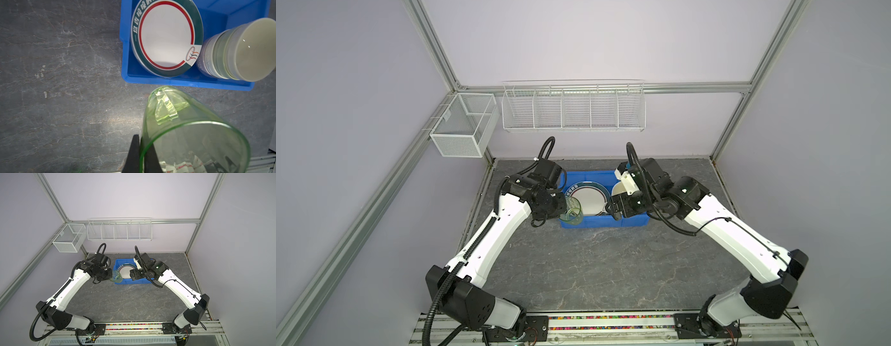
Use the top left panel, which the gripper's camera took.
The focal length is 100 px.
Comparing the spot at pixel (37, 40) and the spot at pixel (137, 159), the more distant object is the spot at pixel (37, 40).
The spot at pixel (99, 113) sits 29.2 centimeters from the camera.
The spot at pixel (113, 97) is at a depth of 29.4 centimeters.
